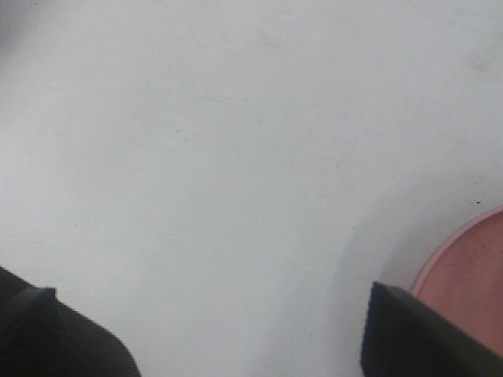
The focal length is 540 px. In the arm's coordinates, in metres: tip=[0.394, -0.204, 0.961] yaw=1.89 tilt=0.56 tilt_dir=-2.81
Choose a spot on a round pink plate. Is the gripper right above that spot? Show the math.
Round pink plate: pixel (483, 278)
Going straight down, the gripper lands at: (206, 305)
Error right in the image ~ 0.166 m
Error up in the image ~ 0.016 m
Image right, in the arm's axes = (cos(yaw), sin(yaw)) = (cos(1.89), sin(1.89)) = (-0.314, 0.949)
Image up, in the arm's axes = (-sin(yaw), cos(yaw)) = (-0.949, -0.314)
Move = error right * image right + error up * image up = 0.166 * (-0.314, 0.949) + 0.016 * (-0.949, -0.314) = (-0.067, 0.153) m
New position = tip + move = (0.394, -0.204) + (-0.067, 0.153) = (0.327, -0.051) m
Length of the move = sqrt((-0.067)**2 + 0.153**2) = 0.167 m
Lined up (within 0.02 m)? 0.167 >= 0.02, so no
